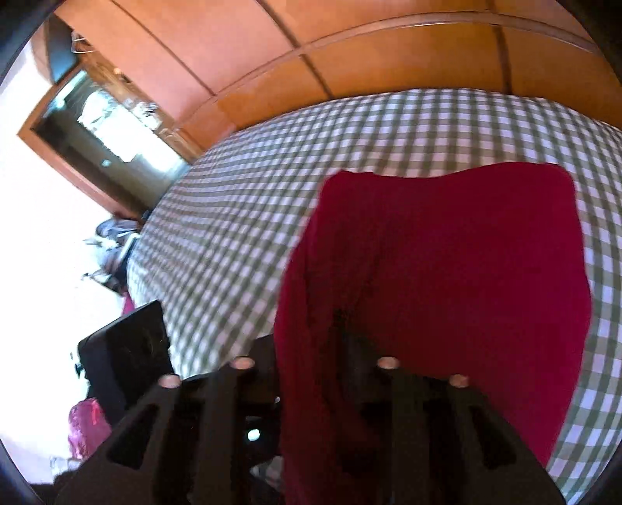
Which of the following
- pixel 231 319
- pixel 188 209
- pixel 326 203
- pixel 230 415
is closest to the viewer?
pixel 230 415

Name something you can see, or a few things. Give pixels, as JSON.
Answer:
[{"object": "garment", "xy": [447, 263]}]

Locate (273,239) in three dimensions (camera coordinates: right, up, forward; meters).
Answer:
(-0.047, 0.027, 0.299)

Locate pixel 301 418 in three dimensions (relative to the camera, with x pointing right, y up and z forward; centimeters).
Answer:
(-0.3, -5.8, 7.5)

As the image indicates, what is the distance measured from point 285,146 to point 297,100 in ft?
0.729

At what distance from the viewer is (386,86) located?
379 millimetres

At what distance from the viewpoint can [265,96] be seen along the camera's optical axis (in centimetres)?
53.6

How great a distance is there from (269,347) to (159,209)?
744 millimetres

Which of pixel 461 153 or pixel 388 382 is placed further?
pixel 461 153

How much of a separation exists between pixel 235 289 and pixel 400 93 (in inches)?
15.85

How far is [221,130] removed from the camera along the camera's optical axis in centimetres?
75.5

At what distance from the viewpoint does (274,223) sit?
0.313 metres

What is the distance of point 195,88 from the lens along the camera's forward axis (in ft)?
1.880

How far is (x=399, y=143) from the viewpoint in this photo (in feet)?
0.867

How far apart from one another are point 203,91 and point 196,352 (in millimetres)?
756

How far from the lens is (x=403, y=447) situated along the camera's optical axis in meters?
0.043

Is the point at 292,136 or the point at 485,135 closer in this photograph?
the point at 485,135

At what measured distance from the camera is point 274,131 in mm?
471
